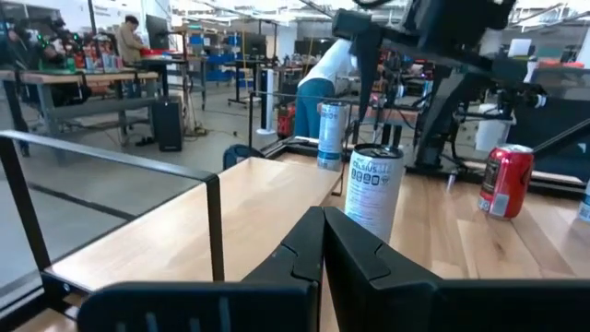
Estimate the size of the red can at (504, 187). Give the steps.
Real size ≈ 12.3 cm
Endpoints: (498, 216), (514, 145)
Size in pixels = √((514 - 498)² + (216 - 145)²) = 73 px
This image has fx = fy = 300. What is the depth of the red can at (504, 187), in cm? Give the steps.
Depth = focal length · real size / size in pixels = 300 · 12.3 / 73 = 50.5 cm
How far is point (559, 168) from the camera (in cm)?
188.6
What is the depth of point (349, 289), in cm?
7.2
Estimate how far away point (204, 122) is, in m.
4.575
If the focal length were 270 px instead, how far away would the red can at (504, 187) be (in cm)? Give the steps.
Depth = focal length · real size / size in pixels = 270 · 12.3 / 73 = 45.5 cm
